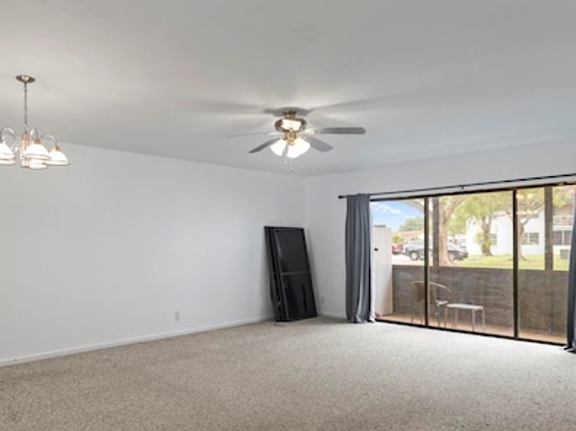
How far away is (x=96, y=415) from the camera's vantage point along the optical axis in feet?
10.7

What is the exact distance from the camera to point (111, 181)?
5613 millimetres

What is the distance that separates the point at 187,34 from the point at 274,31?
0.50 metres

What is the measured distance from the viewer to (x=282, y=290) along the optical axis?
745 centimetres

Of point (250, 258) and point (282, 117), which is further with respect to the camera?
point (250, 258)

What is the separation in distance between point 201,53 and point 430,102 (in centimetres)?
217

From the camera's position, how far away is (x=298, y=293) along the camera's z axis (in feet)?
25.6

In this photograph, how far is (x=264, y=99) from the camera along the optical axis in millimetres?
3865

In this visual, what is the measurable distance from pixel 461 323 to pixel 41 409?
5752mm

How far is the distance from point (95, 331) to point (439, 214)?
517 centimetres

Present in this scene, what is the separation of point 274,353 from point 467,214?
3532 millimetres

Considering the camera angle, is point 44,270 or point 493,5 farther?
point 44,270

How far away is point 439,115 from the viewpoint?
462 centimetres

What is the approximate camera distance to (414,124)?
193 inches

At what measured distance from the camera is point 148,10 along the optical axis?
7.72 feet

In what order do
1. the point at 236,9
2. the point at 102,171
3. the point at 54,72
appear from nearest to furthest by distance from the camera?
the point at 236,9, the point at 54,72, the point at 102,171

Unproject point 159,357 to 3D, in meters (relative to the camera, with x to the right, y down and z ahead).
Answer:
(-1.48, 1.64, 5.01)

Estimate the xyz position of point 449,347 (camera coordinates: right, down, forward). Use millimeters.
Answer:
(1971, 1645, 5836)

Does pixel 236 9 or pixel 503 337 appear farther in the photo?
pixel 503 337

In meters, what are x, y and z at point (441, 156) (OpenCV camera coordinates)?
(2.11, -0.81, 6.81)

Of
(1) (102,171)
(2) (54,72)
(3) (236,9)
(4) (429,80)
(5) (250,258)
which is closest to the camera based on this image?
(3) (236,9)

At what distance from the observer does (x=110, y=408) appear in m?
3.42

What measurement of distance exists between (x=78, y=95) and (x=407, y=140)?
12.1 feet
